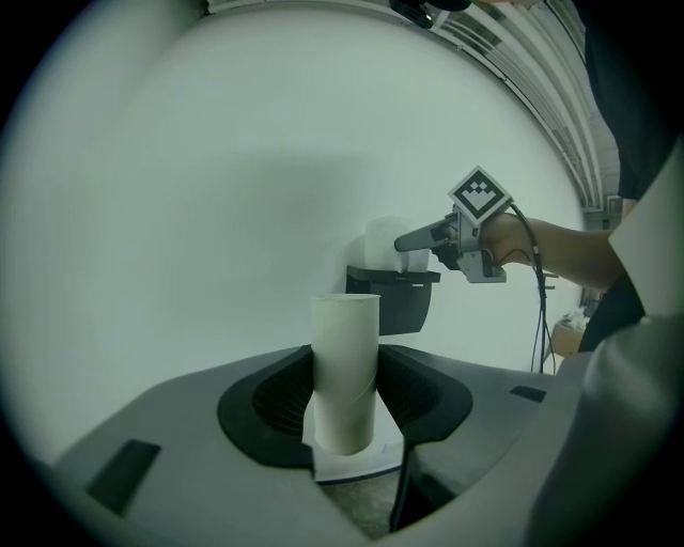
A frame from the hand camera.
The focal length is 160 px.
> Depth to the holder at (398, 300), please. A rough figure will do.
0.29 m
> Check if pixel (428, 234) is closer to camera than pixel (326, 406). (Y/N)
N
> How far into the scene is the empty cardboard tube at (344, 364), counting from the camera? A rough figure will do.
0.08 m
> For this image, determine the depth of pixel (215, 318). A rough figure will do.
0.31 m
